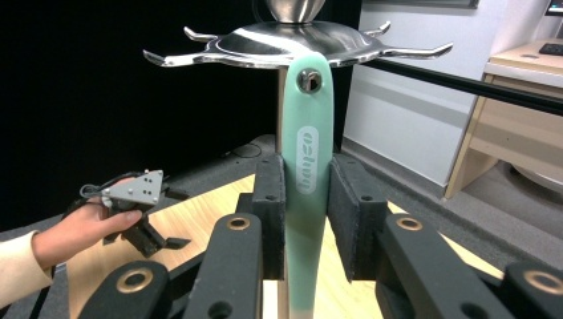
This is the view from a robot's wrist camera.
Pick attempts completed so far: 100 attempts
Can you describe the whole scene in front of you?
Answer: My dark gripper fingers are around a mint-green handle that hangs from a shiny metal rack with curved hooks. Below is a light wooden surface, and on the left a person's hand holds a mechanical device in front of a black backdrop. On the right there are a pale wall or panel and a light wood desk.
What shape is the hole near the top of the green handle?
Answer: Round.
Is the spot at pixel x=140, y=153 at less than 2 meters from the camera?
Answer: Yes
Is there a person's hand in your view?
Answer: Yes, on the left.
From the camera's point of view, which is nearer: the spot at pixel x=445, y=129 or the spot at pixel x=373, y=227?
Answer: The spot at pixel x=373, y=227
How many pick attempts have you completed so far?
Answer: 100 attempts.
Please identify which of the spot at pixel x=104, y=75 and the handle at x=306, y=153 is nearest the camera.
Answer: The handle at x=306, y=153
